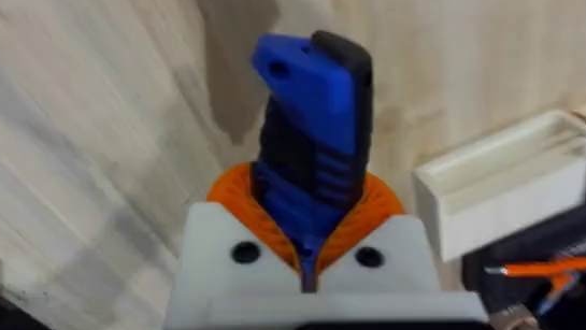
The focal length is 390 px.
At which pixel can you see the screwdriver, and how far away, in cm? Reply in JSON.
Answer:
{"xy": [312, 103], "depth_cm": 14.5}

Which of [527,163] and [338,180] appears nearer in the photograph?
[338,180]

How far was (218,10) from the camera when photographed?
0.284 metres

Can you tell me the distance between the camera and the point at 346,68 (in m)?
0.144

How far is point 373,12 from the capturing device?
31.7 cm

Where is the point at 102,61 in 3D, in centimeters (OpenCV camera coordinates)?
(-13.8, -7.5, 28.3)

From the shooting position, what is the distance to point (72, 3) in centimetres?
25.8

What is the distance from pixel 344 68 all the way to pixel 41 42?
0.231 meters

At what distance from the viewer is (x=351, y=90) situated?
0.143 meters

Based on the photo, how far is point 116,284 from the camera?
41.6 centimetres

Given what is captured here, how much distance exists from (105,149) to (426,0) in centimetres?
29.3

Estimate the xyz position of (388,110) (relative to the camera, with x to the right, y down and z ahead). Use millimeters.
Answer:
(92, -53, 377)

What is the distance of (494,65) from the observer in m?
0.382

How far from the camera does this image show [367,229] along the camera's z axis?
0.153 metres

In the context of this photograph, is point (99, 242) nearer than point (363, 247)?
No

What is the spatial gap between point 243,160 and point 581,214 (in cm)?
41.5

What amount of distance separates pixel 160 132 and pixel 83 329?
270 mm

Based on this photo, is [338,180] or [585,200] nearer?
[338,180]
